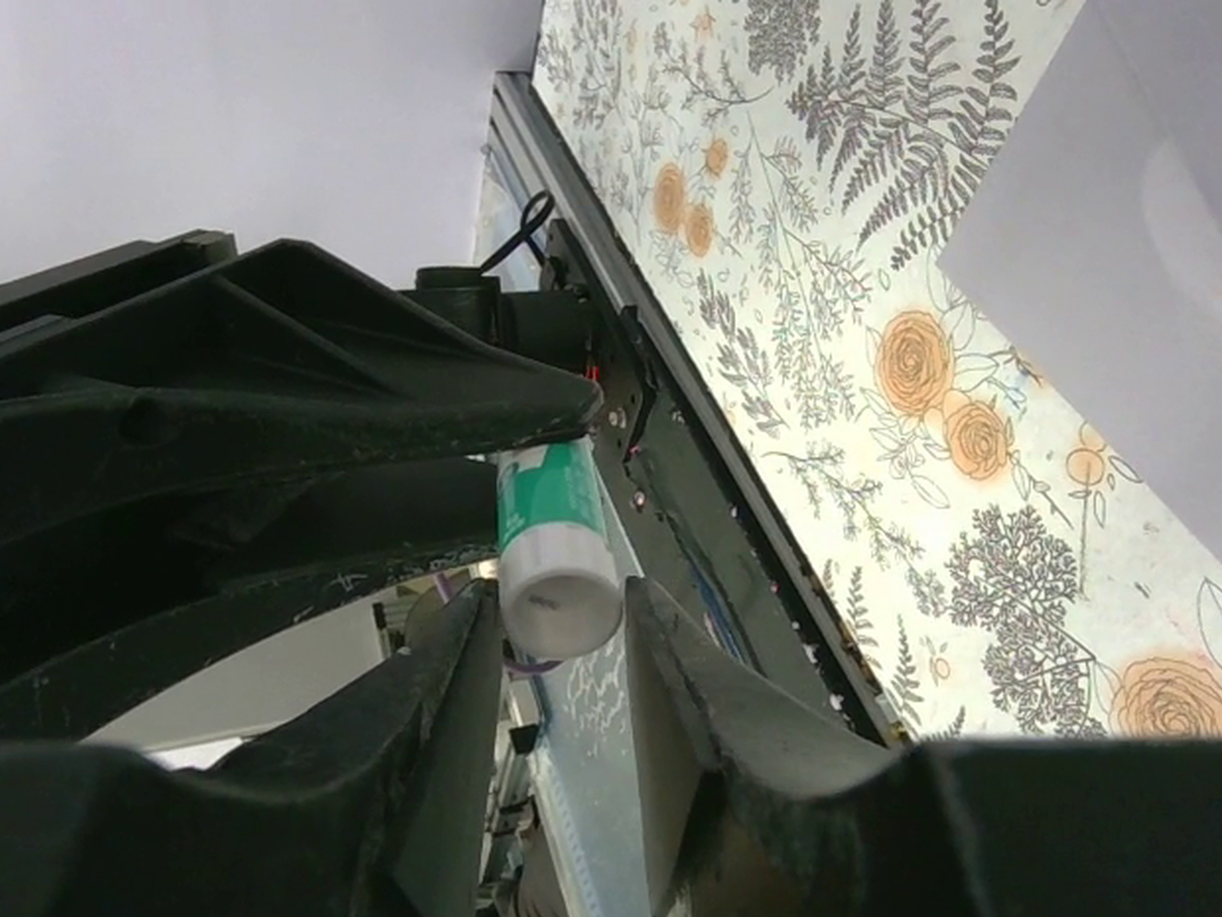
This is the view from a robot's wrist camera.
Prompt: For the log: distance between the envelope at [1171, 251] and the glue stick at [562, 592]? Tell me briefly.
Response: Close to 201 millimetres.

Prompt: Give me the width of the glue stick, please. Tell me briefly.
Response: It's about 17 millimetres across.

Prompt: The glue stick vs the envelope, which is nearer the lens? Tell me briefly.
Response: The glue stick.

